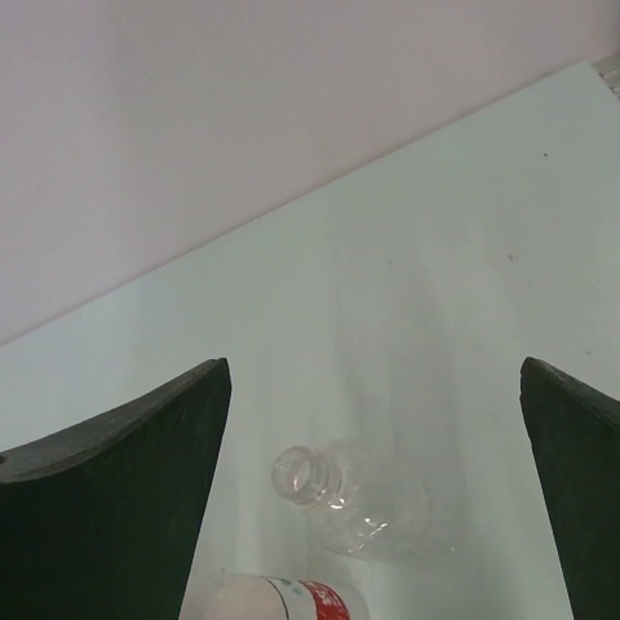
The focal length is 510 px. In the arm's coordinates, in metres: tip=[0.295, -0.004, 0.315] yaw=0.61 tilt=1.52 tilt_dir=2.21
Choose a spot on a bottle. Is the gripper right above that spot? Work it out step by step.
Bottle: pixel (385, 504)
Spot straight below the gripper: (551, 551)
Error right in the image ≈ -0.131 m
Error up in the image ≈ 0.048 m
Image right, in the arm's axes = (cos(yaw), sin(yaw)) = (cos(0.61), sin(0.61)) = (0.820, 0.573)
Image up, in the arm's axes = (-sin(yaw), cos(yaw)) = (-0.573, 0.820)
Move = error right × image right + error up × image up = -0.131 × (0.820, 0.573) + 0.048 × (-0.573, 0.820) = (-0.135, -0.036) m
Goal = tip + move = (0.295, -0.004) + (-0.135, -0.036) = (0.160, -0.040) m
Length of the move = √((-0.135)² + (-0.036)²) = 0.140 m
Lined up (within 0.02 m)? 0.140 ≥ 0.02, so no
